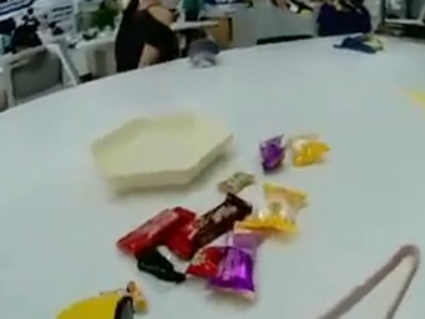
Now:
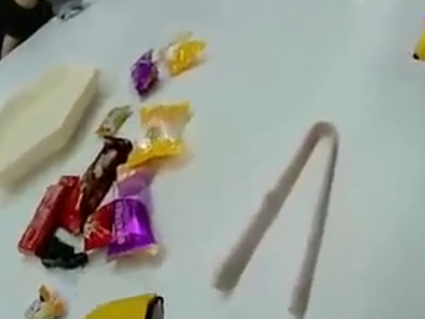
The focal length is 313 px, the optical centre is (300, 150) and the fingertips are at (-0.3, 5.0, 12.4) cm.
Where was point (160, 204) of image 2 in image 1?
[263, 262]
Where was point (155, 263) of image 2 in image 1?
[247, 305]
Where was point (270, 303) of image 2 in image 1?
out of view
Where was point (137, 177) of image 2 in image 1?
[251, 237]
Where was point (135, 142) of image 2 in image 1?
[255, 208]
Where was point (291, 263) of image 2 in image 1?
out of view
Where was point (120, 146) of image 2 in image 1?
[240, 206]
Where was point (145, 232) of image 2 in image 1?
[247, 279]
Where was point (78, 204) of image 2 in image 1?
[192, 235]
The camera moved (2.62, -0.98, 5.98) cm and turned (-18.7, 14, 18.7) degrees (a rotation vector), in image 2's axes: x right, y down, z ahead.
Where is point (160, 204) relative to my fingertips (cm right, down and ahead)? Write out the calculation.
Match in image 1: (263, 262)
Lens distortion: too large to triangulate
Estimated depth: about 21.1 cm
Right of the camera: about -10.3 cm
Down from the camera: about 4.0 cm
From the fingertips = (right, down, depth) - fingertips = (-10.3, 4.0, 21.1) - (-0.3, 5.0, 12.4) = (-10.0, -1.0, 8.7) cm
If I closed now, would that point be between the fingertips? no
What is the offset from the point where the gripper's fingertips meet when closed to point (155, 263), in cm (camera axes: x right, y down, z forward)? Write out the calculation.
Match in image 1: (247, 305)
Lens distortion: too large to triangulate
Estimated depth: about 17.9 cm
Right of the camera: about -9.5 cm
Down from the camera: about 7.4 cm
From the fingertips = (right, down, depth) - fingertips = (-9.5, 7.4, 17.9) - (-0.3, 5.0, 12.4) = (-9.2, 2.4, 5.5) cm
If I closed now, would that point be between the fingertips? no
